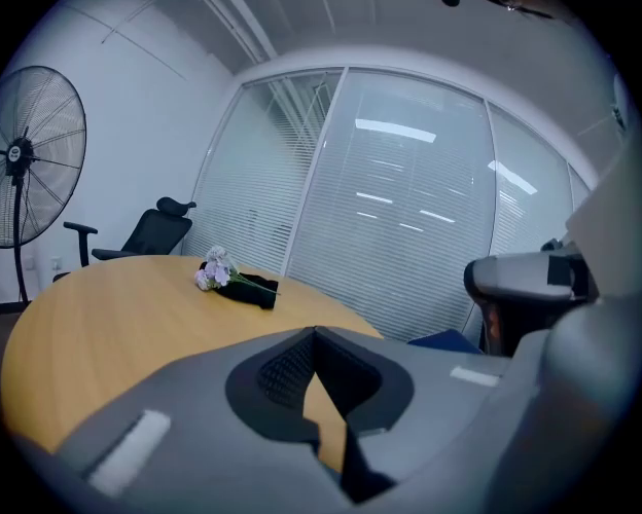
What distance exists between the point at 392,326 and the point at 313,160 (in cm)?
104.5

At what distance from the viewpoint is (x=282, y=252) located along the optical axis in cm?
90.1

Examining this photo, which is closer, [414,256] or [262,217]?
[414,256]

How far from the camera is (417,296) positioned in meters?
0.736

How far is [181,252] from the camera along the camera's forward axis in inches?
45.82

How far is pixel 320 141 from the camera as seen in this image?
2.682 feet

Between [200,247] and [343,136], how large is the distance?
1366 mm

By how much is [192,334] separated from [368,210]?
860 mm

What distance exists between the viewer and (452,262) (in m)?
0.692

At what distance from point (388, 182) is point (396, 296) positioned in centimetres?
61.4

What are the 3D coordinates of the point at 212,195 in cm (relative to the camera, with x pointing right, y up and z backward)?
(-89.3, 50.4, -105.7)

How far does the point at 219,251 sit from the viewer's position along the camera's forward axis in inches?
17.25

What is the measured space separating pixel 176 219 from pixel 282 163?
33.14 inches

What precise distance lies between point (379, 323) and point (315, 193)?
0.809m

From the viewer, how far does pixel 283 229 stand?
89.8 centimetres

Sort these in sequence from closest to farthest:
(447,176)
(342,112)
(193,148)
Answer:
(447,176) → (342,112) → (193,148)

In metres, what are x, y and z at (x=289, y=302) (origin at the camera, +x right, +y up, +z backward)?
(-0.118, -0.175, -0.568)

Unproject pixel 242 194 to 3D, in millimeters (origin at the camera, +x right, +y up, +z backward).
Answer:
(-559, 444, -978)

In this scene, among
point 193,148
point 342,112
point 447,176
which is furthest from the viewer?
point 193,148

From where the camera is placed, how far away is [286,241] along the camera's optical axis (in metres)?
0.893

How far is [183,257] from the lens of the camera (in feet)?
1.942

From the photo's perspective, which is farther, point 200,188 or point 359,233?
point 200,188
